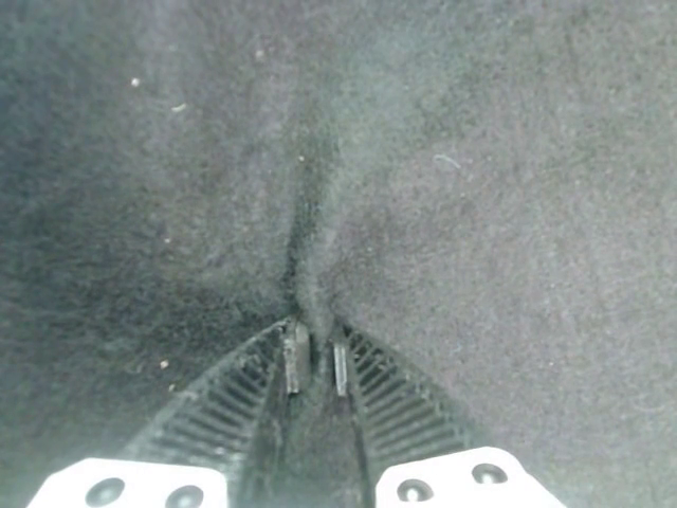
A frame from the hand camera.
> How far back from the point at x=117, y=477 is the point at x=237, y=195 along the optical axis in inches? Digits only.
2.6
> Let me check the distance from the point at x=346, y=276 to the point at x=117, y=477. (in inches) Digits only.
3.3
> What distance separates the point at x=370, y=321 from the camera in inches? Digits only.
5.8
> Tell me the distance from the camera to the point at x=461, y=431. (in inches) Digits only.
3.7
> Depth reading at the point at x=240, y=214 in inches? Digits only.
5.6
